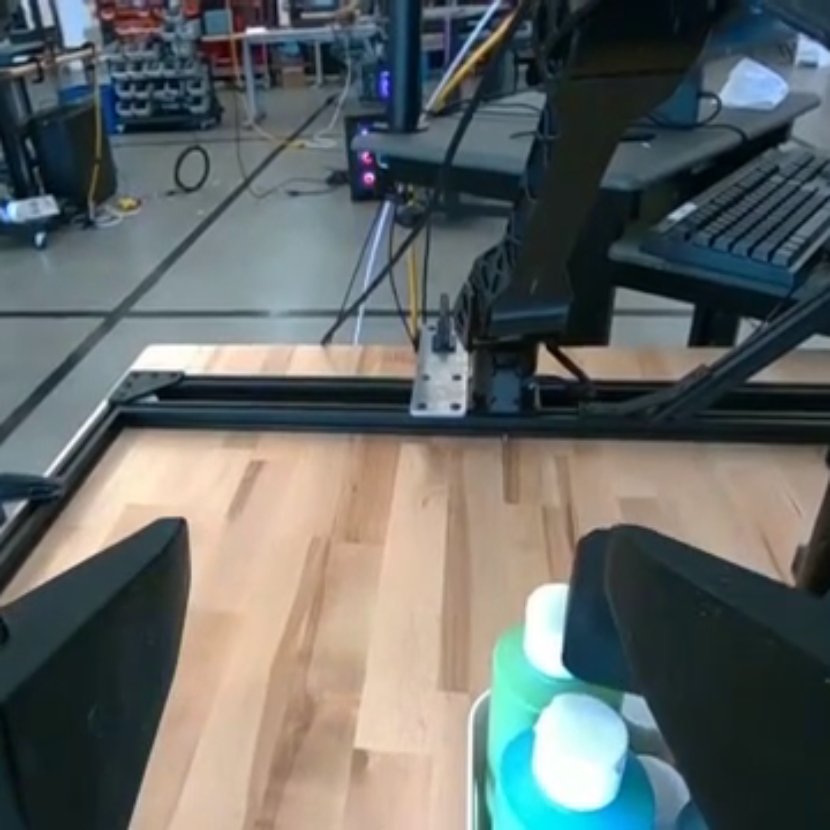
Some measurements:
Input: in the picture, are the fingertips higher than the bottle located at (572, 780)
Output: Yes.
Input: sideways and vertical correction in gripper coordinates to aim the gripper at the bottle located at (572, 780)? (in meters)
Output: Move the gripper 0.062 m to the right and 0.122 m down.
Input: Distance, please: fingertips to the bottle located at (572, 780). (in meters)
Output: Around 0.157 m, I'd say.
